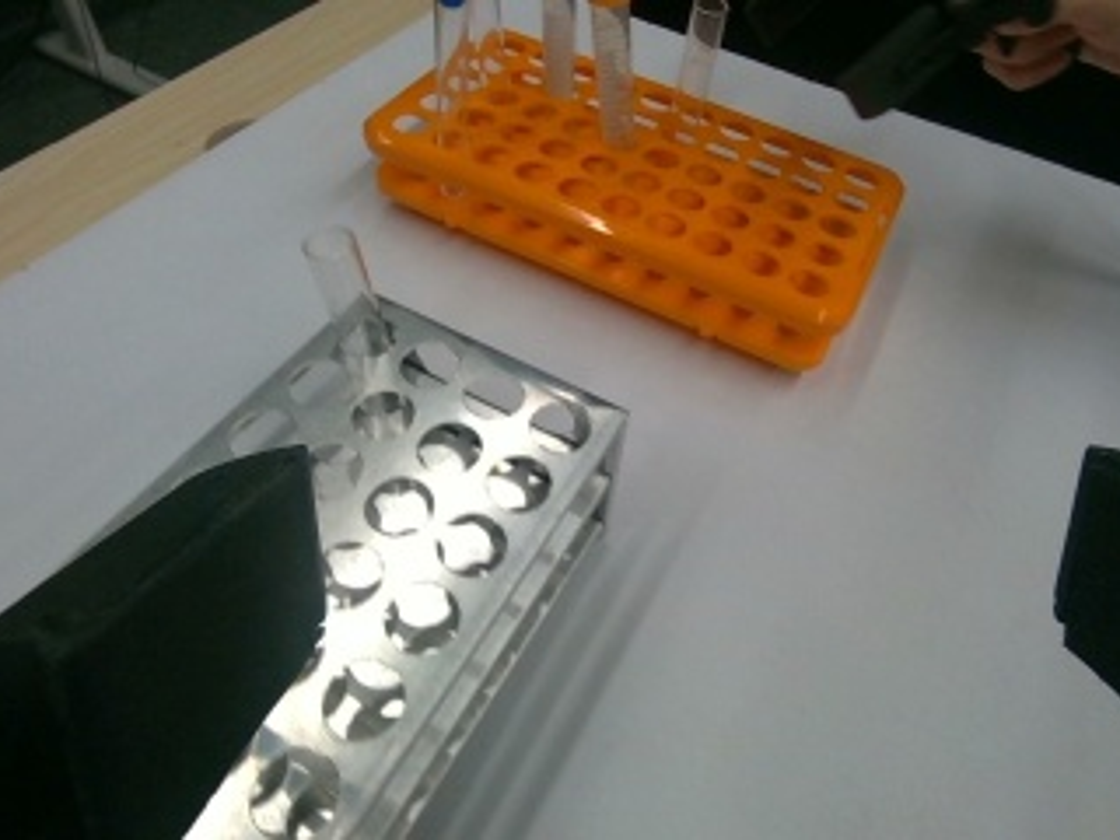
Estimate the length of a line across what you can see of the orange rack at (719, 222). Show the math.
True size ≈ 23.8 cm
Opposite edges: (403, 95), (865, 280)
Apparent size = √((865 − 403)² + (280 − 95)²) = 498 px
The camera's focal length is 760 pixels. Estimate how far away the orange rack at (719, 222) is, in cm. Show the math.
Distance = focal length × true size ÷ apparent size = 760 × 23.8 ÷ 498 = 36.3 cm
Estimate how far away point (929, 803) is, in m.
0.249
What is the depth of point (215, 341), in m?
0.330
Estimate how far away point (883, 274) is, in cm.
40.3
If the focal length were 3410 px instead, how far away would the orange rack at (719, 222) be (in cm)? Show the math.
Distance = focal length × true size ÷ apparent size = 3410 × 23.8 ÷ 498 = 163.0 cm
